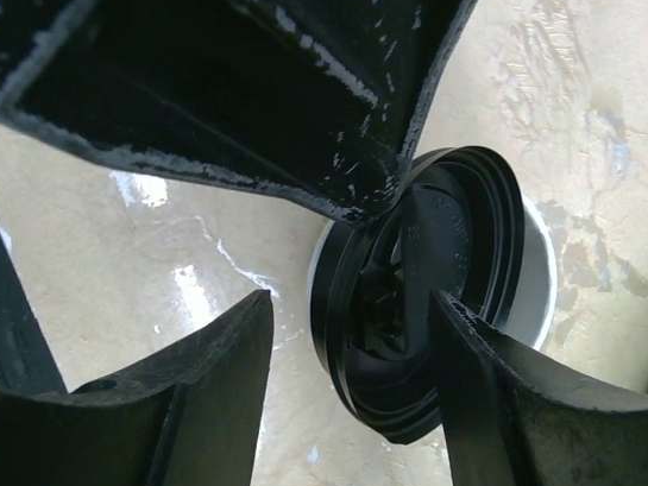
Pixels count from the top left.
Q1. What's the camera depth reading for the spot at x=218, y=393?
A1. 3.6 inches or so.

Q2. How far does the camera sit from the spot at x=580, y=195?
A2. About 10.7 inches.

Q3. Which sits further from the lens, the spot at x=467, y=260 or the spot at x=333, y=460?
A3. Probably the spot at x=333, y=460.

Q4. Depth estimate for the spot at x=328, y=210, please.
A4. Estimated at 3.8 inches.

Q5. how far away is the spot at x=552, y=176 from the camera in this shot
A5. Close to 10.7 inches.

Q6. Need depth of the spot at x=283, y=226 from the camera.
A6. Somewhere near 10.4 inches.

Q7. Distance of the spot at x=467, y=260 relative to the spot at x=218, y=393?
A7. My estimate is 4.1 inches.

